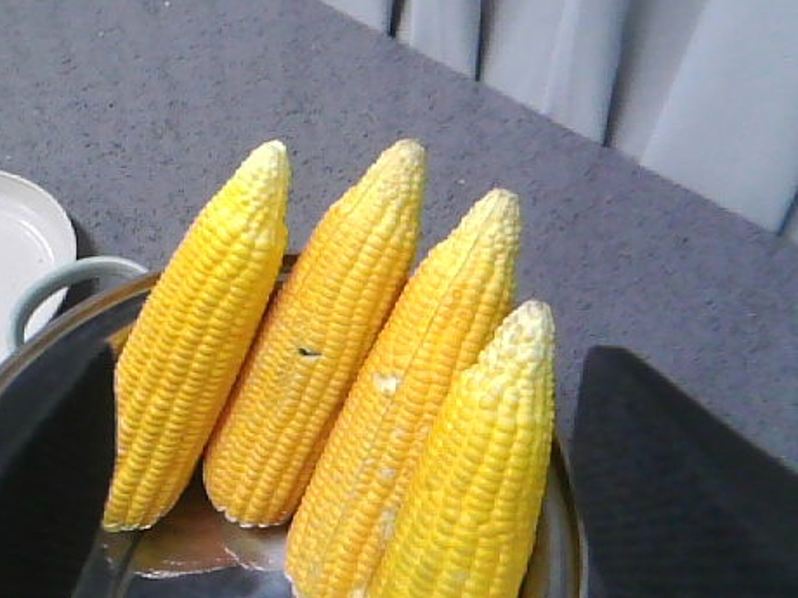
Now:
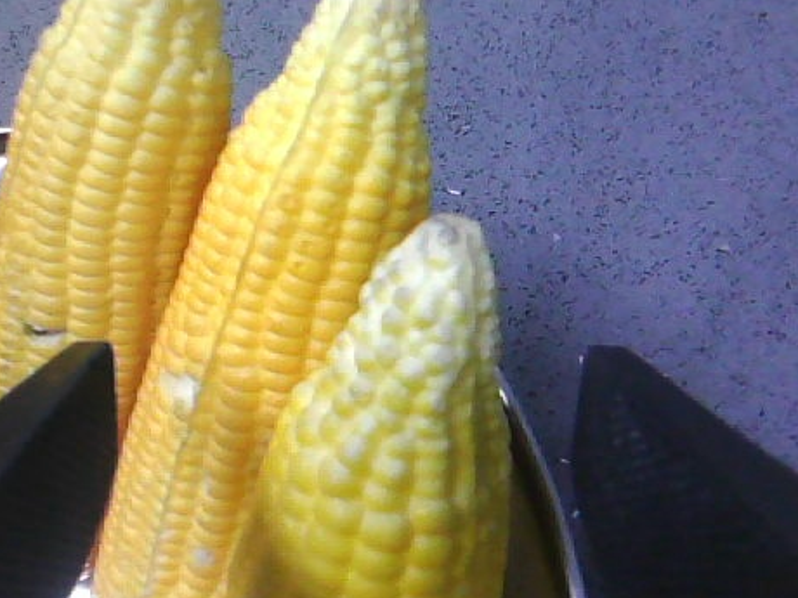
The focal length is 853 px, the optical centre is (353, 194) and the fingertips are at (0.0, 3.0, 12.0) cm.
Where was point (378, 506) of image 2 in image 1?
[504, 414]
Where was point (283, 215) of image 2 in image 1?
[453, 299]
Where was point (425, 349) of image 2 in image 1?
[528, 350]
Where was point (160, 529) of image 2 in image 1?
[366, 458]
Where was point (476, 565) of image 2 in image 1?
[539, 450]
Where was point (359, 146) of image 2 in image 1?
[489, 271]
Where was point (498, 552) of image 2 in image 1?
[546, 453]
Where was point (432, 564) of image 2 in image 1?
[524, 442]
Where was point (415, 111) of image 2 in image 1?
[513, 260]
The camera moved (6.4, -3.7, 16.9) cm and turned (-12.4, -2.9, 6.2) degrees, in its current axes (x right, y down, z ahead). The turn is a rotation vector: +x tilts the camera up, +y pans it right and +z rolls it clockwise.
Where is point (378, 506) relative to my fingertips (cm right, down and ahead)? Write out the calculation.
In image 1: (504, 414)
Lens distortion: small
Corrected for the turn = (504, 414) rotated by (12.4, 2.9, -6.2) degrees = (557, 207)
Disparity in y = 207 - 506 = -299 px
Pixels from centre = 207 - 194 = 13 px
Depth = (focal length * move down - pixels from centre * move ahead) / disparity = (853 * (-3.7) - 13 * 16.9) / (-299) = (-3156.1 - 219.7) / (-299) = -3375.8 / (-299) = 11.3 cm
Right of the camera = (x - centre x) * depth / focal length = (378 - 353) * 11.3 / 853 = 0.3 cm
Down from the camera = (y - centre y) * depth / focal length = (506 - 194) * 11.3 / 853 = 4.1 cm
Offset = (right, down, depth) - fingertips = (0.3, 4.1, 11.3) - (0.0, 3.0, 12.0) = (0.3, 1.1, -0.7) cm
Between the fingers? yes
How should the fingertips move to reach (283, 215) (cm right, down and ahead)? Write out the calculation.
In image 1: (453, 299)
Lens distortion: small
Corrected for the turn = (453, 299) rotated by (12.4, 2.9, -6.2) degrees = (498, 100)
Disparity in x = 498 - 283 = 215 px
Pixels from centre = 498 - 353 = 145 px
Depth = (focal length * move right - pixels from centre * move ahead) / disparity = (853 * 6.4 - 145 * 16.9) / 215 = (5459.2 - 2450.5) / 215 = 3008.7 / 215 = 14.0 cm
Right of the camera = (x - centre x) * depth / focal length = (283 - 353) * 14.0 / 853 = -1.1 cm
Down from the camera = (y - centre y) * depth / focal length = (215 - 194) * 14.0 / 853 = 0.3 cm
Offset = (right, down, depth) - fingertips = (-1.1, 0.3, 14.0) - (0.0, 3.0, 12.0) = (-1.1, -2.7, 2.0) cm
Between the fingers? no
